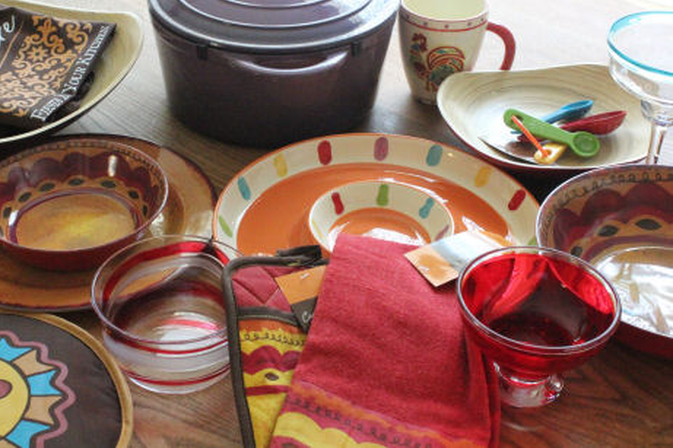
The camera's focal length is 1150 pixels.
### Please check if the red glass goblet at (536, 317)'s width goes beyond 20 cm.
No

### how far away is the paper tag on towel at (453, 254) from the camera in this shot
[centimetres] A rough figure will do.
90 cm from the camera.

### Which one is more distant from the lens: the white ceramic mug at (444, 35) or the red glass goblet at (536, 317)?
That's the white ceramic mug.

